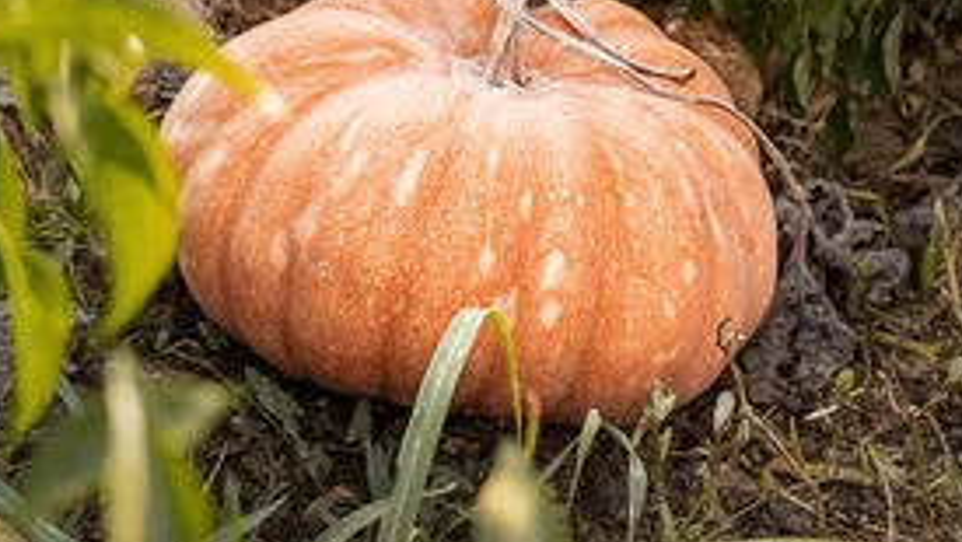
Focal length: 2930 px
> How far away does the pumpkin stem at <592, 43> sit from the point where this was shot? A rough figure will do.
5 ft
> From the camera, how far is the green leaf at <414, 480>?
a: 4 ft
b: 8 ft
a
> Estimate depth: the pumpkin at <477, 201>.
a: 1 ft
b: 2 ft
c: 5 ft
c
